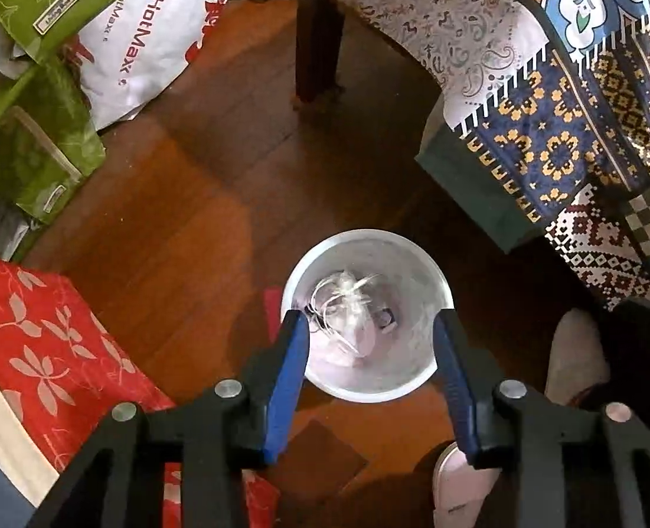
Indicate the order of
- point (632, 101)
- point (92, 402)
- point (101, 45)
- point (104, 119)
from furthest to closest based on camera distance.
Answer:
1. point (104, 119)
2. point (101, 45)
3. point (92, 402)
4. point (632, 101)

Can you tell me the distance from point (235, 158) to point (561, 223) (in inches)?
20.21

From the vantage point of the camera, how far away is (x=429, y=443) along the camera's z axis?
539 millimetres

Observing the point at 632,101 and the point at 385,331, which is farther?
the point at 385,331

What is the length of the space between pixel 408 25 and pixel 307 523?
28.10 inches

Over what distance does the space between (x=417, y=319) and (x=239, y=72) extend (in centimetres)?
55.6

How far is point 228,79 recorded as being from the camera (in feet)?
2.042

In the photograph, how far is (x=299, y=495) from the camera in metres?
0.518

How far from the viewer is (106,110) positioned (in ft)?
1.795

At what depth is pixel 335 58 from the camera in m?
0.529

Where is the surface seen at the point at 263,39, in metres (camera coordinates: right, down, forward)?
(-0.143, -0.457, 0.643)

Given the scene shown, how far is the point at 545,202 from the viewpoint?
0.258 m

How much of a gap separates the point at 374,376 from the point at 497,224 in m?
0.327

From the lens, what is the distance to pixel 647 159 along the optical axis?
0.196 metres

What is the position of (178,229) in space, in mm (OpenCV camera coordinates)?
(-248, -53, 574)

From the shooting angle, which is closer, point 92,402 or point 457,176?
point 92,402

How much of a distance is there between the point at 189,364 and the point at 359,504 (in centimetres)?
36.4

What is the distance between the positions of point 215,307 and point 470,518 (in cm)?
49.3

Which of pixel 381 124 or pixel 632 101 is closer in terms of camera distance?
pixel 632 101

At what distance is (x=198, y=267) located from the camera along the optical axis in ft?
1.859

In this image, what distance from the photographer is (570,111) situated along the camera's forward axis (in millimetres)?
212

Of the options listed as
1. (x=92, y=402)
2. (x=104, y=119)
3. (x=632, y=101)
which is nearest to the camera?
(x=632, y=101)

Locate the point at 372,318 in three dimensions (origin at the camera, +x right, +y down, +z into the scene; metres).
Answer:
(0.070, 0.081, 0.536)
